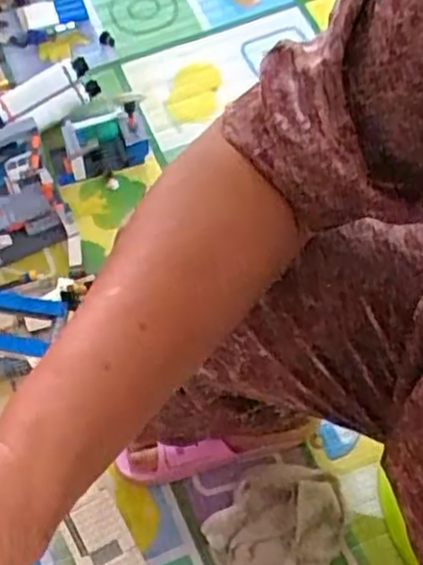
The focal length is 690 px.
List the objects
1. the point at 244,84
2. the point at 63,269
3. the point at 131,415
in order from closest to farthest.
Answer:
1. the point at 131,415
2. the point at 63,269
3. the point at 244,84

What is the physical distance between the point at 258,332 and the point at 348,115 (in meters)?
0.164

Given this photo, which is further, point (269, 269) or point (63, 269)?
point (63, 269)

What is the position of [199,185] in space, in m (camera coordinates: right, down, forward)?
(-0.006, -0.048, 0.354)

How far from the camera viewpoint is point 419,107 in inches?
11.98

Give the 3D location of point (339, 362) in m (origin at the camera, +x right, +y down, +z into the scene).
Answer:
(0.084, 0.053, 0.459)

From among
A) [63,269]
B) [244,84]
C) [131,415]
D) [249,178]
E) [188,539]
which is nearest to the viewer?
[131,415]

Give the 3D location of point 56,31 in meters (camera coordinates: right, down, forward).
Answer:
(-0.238, -0.382, 1.085)

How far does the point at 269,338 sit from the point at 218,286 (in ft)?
0.311

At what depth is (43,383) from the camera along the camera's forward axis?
0.972ft

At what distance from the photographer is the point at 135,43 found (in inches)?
43.40

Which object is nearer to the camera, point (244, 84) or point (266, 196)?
point (266, 196)

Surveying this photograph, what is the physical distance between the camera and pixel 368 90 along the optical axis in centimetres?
31.4

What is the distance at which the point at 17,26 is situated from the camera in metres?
1.131

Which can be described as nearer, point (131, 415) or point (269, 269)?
point (131, 415)

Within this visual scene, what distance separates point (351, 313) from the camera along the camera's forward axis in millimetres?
444

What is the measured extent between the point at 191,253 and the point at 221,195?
0.110 ft

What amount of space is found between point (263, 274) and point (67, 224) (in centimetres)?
61.6

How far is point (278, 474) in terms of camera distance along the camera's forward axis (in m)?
0.781

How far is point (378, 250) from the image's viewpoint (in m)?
0.453

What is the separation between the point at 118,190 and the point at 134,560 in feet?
1.691

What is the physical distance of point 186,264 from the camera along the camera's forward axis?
34.1 centimetres
